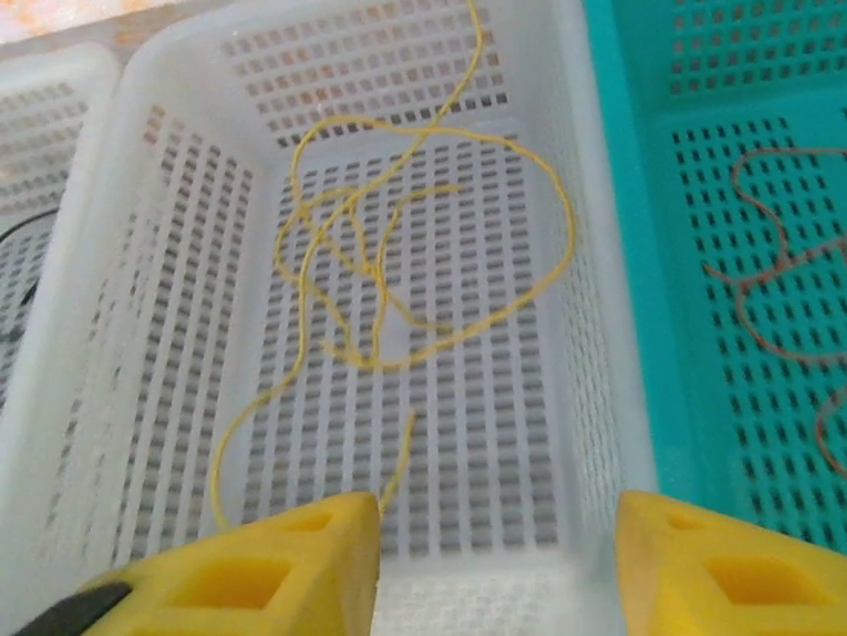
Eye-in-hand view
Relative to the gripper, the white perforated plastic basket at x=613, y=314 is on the right.
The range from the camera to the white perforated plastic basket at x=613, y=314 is 22.1 centimeters.
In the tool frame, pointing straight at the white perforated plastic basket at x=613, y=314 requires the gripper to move down.
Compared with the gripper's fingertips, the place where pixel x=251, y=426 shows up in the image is higher.
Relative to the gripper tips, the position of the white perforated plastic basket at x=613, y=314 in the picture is higher.
